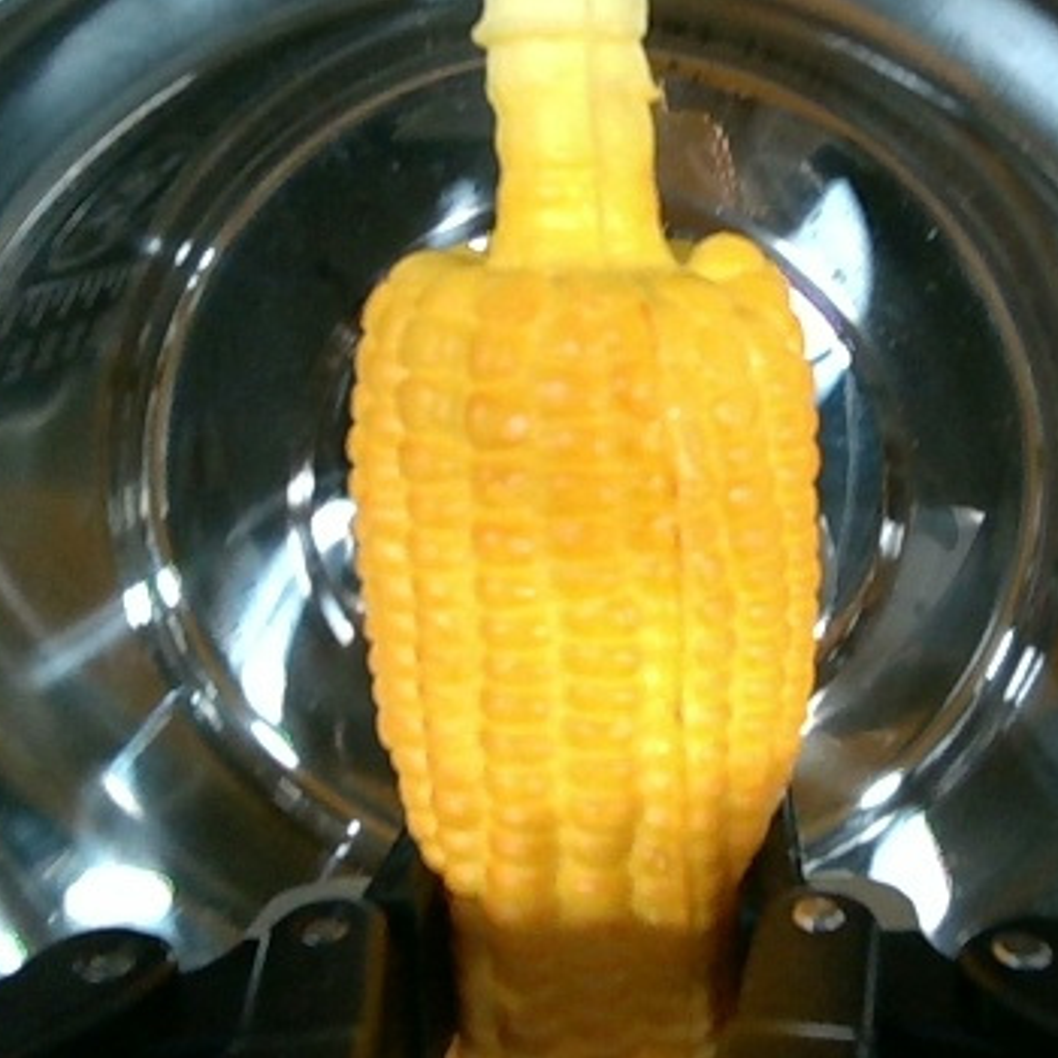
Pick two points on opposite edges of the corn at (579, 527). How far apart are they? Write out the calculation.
True span ≈ 4.7 cm
Edges: (356, 533), (813, 521)
Span in pixels = sqrt((813 - 356)^2 + (533 - 521)^2) = 457 px
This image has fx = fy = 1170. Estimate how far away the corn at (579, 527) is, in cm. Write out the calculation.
Depth = focal length * true span / span in pixels = 1170 * 4.7 / 457 = 12.0 cm
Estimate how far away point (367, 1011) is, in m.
0.097
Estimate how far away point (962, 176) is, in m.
0.193
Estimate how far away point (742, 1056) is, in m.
0.088
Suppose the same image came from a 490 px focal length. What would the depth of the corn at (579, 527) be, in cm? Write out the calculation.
Depth = focal length * true span / span in pixels = 490 * 4.7 / 457 = 5.0 cm
